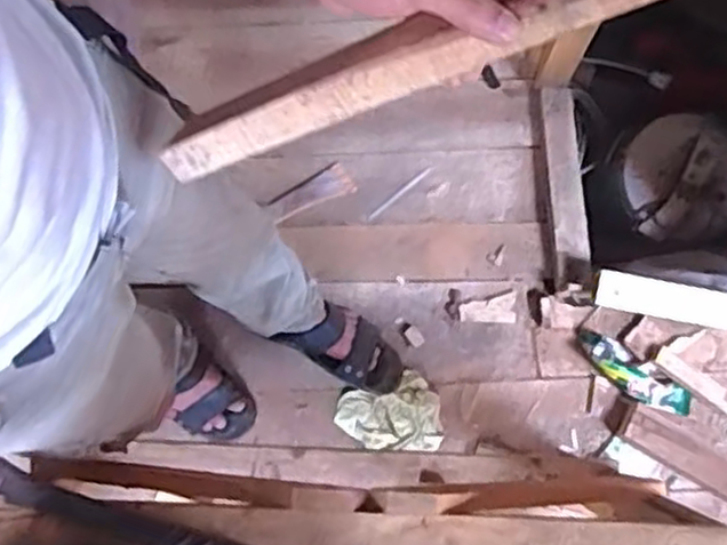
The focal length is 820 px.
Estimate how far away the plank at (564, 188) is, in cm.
139.7
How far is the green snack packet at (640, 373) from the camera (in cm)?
133.8
